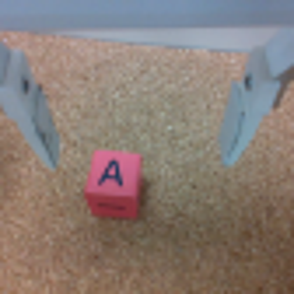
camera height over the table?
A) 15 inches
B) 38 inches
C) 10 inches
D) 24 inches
C
